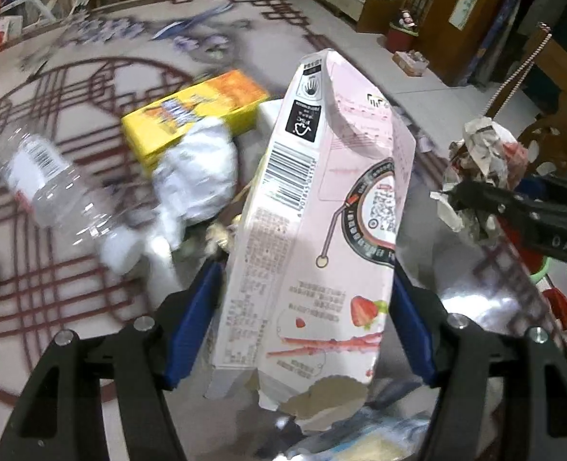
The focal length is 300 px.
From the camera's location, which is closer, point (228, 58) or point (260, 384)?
point (260, 384)

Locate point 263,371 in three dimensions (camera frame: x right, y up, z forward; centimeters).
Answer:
(-0.7, -4.9, 9.5)

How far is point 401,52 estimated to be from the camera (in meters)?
1.905

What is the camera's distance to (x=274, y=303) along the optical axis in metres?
0.100

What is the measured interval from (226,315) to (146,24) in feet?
1.688

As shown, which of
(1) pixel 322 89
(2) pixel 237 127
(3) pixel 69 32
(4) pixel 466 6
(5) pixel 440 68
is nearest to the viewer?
(1) pixel 322 89

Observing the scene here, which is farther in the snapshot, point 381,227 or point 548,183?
point 548,183

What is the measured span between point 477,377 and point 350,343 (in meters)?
0.041

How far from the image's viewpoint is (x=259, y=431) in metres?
0.171

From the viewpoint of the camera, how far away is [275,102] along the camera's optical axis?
0.260m

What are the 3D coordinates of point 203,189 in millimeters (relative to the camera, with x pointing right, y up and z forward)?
(-56, 27, 200)

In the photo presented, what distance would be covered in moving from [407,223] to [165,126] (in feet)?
0.786

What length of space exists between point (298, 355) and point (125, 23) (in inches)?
22.11

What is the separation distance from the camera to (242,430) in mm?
170

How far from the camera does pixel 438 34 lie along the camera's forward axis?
1.753 meters

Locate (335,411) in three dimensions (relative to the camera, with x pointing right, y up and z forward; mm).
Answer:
(16, -62, 86)

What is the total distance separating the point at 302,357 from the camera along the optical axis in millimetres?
91

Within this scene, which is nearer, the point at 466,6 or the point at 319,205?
the point at 319,205

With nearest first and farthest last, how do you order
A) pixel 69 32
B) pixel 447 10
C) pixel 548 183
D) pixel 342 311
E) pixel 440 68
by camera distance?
1. pixel 342 311
2. pixel 548 183
3. pixel 69 32
4. pixel 447 10
5. pixel 440 68

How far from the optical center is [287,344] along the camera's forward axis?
0.094 m

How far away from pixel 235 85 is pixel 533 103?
3.886 meters

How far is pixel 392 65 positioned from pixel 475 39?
2.470 ft

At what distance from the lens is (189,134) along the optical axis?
7.90 inches
